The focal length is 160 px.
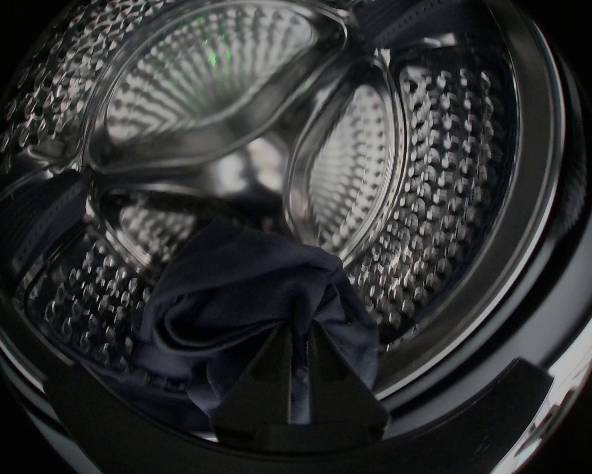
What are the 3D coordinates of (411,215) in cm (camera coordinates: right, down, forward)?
(16.8, -3.1, 20.2)

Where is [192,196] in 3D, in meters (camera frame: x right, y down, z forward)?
(-0.128, -0.050, 0.176)

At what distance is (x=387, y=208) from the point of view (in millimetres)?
233

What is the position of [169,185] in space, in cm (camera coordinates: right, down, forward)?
(-15.6, -6.3, 16.1)

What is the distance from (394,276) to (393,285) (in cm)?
1.3

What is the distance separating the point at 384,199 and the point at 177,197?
29.5cm

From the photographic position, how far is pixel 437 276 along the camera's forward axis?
15.4 centimetres

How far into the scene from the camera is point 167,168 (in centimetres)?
15.1

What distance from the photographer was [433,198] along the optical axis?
170 millimetres

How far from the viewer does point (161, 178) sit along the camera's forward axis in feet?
0.51

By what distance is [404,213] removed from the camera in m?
0.21

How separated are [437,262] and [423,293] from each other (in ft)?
0.14

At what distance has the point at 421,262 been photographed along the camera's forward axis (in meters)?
0.18

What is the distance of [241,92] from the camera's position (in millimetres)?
130

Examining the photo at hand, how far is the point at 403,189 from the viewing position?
21.2 centimetres

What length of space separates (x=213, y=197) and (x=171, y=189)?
5.6 centimetres

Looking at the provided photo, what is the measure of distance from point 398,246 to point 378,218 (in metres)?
0.06
